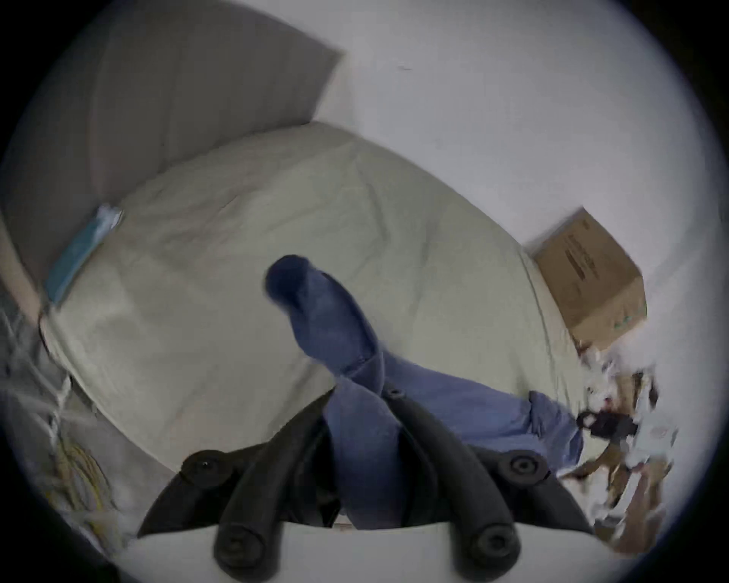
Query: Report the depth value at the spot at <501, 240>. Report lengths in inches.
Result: 32.6 inches
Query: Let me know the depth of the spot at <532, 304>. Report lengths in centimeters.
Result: 57.8 centimeters
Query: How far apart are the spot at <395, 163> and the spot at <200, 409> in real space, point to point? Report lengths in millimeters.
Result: 925 millimeters
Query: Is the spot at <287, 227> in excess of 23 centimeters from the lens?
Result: yes
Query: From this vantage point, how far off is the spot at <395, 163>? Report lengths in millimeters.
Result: 766 millimeters
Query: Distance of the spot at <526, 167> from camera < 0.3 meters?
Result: no
